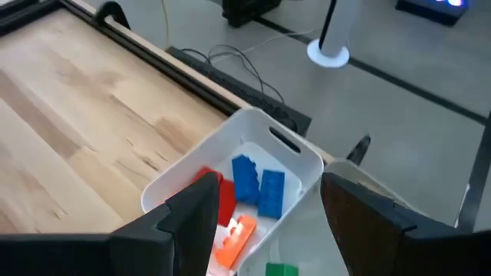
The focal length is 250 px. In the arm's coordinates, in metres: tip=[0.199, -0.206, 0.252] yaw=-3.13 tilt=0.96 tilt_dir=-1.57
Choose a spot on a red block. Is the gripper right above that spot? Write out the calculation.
Red block: at (227, 195)
Where the gripper would land: (254, 260)
Offset right in the picture ≈ -0.036 m
Offset up in the picture ≈ 0.086 m
Picture right, in the arm's axes = (cos(yaw), sin(yaw)) = (cos(-3.13), sin(-3.13)) = (-1.000, -0.012)
Picture up, in the arm's axes = (-sin(yaw), cos(yaw)) = (0.012, -1.000)
Move = offset right * picture right + offset up * picture up = -0.036 * (-1.000, -0.012) + 0.086 * (0.012, -1.000) = (0.037, -0.086) m
Target = tip + move = (0.199, -0.206) + (0.037, -0.086) = (0.236, -0.292) m
Length of the move = sqrt(0.037^2 + (-0.086)^2) = 0.094 m
Lined up (within 0.02 m)? 0.094 >= 0.02, so no
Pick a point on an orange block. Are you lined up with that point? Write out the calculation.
Orange block: at (227, 253)
Where the gripper would land: (254, 260)
Offset right in the picture ≈ -0.032 m
Offset up in the picture ≈ 0.009 m
Picture right, in the arm's axes = (cos(yaw), sin(yaw)) = (cos(-3.13), sin(-3.13)) = (-1.000, -0.012)
Picture up, in the arm's axes = (-sin(yaw), cos(yaw)) = (0.012, -1.000)
Move = offset right * picture right + offset up * picture up = -0.032 * (-1.000, -0.012) + 0.009 * (0.012, -1.000) = (0.032, -0.009) m
Target = tip + move = (0.199, -0.206) + (0.032, -0.009) = (0.231, -0.215) m
Length of the move = sqrt(0.032^2 + (-0.009)^2) = 0.033 m
Lined up (within 0.02 m)? 0.033 >= 0.02, so no
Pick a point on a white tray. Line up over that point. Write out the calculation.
White tray: at (244, 137)
Where the gripper would land: (254, 260)
Offset right in the picture ≈ -0.015 m
Offset up in the picture ≈ 0.181 m
Picture right, in the arm's axes = (cos(yaw), sin(yaw)) = (cos(-3.13), sin(-3.13)) = (-1.000, -0.012)
Picture up, in the arm's axes = (-sin(yaw), cos(yaw)) = (0.012, -1.000)
Move = offset right * picture right + offset up * picture up = -0.015 * (-1.000, -0.012) + 0.181 * (0.012, -1.000) = (0.017, -0.181) m
Target = tip + move = (0.199, -0.206) + (0.017, -0.181) = (0.216, -0.387) m
Length of the move = sqrt(0.017^2 + (-0.181)^2) = 0.182 m
Lined up to begin with (within 0.02 m)? 0.182 >= 0.02, so no
